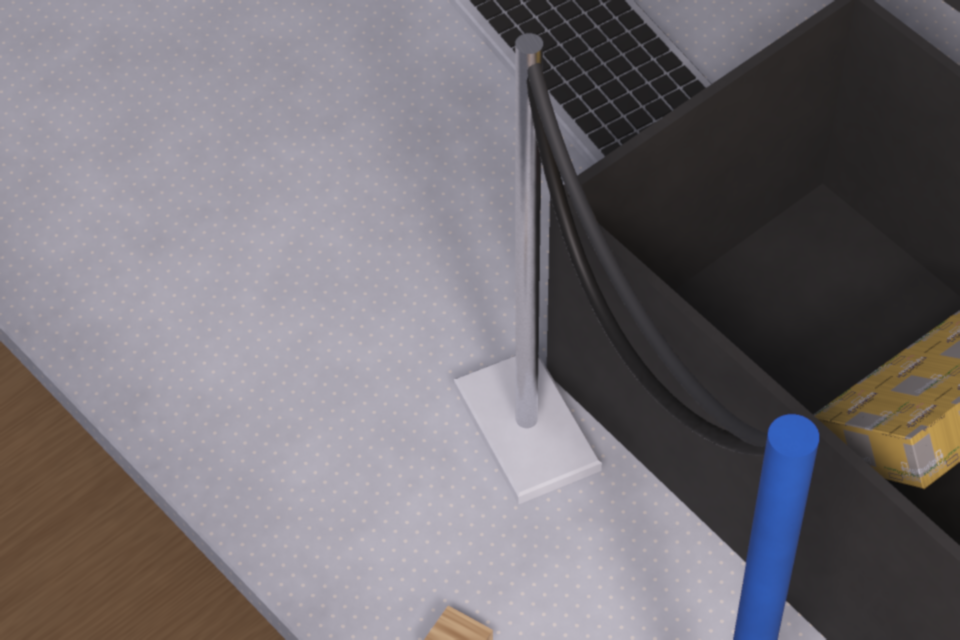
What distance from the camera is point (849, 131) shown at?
174.1cm

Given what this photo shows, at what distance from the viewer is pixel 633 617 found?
1.591 meters

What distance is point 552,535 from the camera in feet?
5.350

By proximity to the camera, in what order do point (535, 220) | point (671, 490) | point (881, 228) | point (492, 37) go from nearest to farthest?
1. point (535, 220)
2. point (671, 490)
3. point (881, 228)
4. point (492, 37)

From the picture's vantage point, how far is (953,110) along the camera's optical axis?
1.619 m

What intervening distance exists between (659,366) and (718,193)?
20.3 centimetres

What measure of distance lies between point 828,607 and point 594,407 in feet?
0.798

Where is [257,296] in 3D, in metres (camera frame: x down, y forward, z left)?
(-0.019, 1.760, 0.176)

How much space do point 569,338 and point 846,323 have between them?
0.237m

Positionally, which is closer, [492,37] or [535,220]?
[535,220]

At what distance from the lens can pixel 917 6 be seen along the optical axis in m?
1.931

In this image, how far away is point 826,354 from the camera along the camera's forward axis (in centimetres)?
171.7

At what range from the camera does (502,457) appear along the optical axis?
165.2 centimetres

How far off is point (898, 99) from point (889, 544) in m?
0.395

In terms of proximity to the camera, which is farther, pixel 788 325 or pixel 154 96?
pixel 154 96

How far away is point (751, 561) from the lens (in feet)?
4.102

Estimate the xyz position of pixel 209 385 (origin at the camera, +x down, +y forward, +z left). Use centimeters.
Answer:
(5.0, 171.1, 20.8)

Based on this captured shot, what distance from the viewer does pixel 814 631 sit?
1.582 metres

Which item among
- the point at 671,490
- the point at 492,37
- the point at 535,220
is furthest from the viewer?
the point at 492,37

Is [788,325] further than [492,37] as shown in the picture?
No

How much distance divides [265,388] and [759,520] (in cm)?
59.2

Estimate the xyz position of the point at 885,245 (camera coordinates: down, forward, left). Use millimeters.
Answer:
(-59, 1777, -324)

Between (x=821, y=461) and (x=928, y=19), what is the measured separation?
0.623 metres
